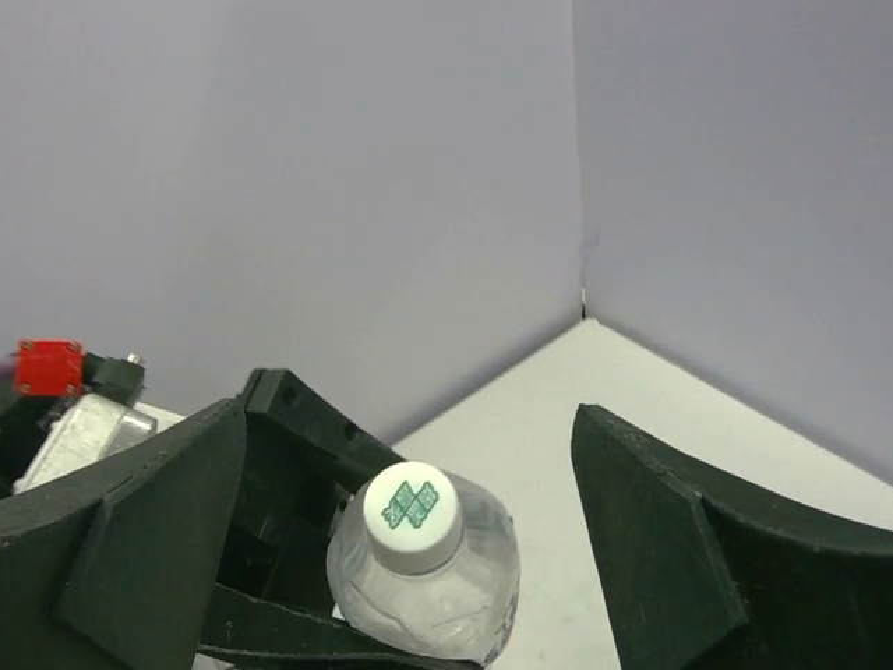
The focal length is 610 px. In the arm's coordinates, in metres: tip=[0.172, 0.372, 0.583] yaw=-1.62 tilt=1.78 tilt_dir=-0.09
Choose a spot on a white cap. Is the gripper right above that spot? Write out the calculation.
White cap: at (412, 517)
Spot straight below the gripper: (440, 536)
Gap right in the picture ≈ -0.008 m
Gap up in the picture ≈ 0.004 m
Picture right, in the arm's axes = (cos(yaw), sin(yaw)) = (cos(-1.62), sin(-1.62)) = (-0.049, -0.999)
Picture up, in the arm's axes = (-sin(yaw), cos(yaw)) = (0.999, -0.049)
Move = gap right × picture right + gap up × picture up = -0.008 × (-0.049, -0.999) + 0.004 × (0.999, -0.049) = (0.004, 0.008) m
Target = tip + move = (0.172, 0.372) + (0.004, 0.008) = (0.176, 0.380) m
Distance to move = √(0.004² + 0.008²) = 0.009 m
Lined up (within 0.02 m)? 0.009 < 0.02, so yes
